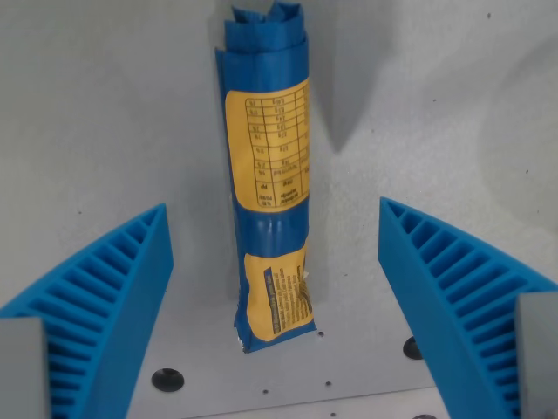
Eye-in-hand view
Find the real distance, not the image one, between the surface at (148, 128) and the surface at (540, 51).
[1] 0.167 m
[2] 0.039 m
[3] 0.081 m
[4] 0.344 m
1

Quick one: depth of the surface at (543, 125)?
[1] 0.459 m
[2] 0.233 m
2

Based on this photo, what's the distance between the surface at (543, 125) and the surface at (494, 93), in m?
0.028 m

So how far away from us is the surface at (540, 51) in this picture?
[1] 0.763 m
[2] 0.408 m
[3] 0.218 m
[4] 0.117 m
3

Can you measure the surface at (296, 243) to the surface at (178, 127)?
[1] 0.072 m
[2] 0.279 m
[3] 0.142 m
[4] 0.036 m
1

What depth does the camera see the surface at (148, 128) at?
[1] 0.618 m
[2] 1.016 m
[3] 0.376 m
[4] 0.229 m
4

